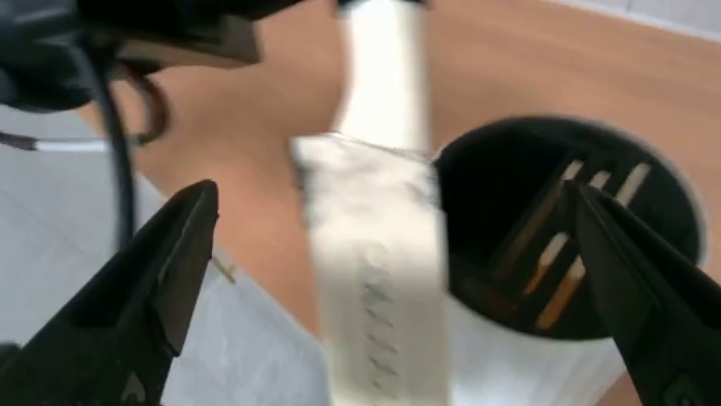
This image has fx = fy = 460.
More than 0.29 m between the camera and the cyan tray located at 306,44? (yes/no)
Not in this picture
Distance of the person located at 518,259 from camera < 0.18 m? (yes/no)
No person in view
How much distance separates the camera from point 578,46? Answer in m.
Around 0.655 m
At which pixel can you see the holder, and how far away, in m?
543,357, 0.226 m
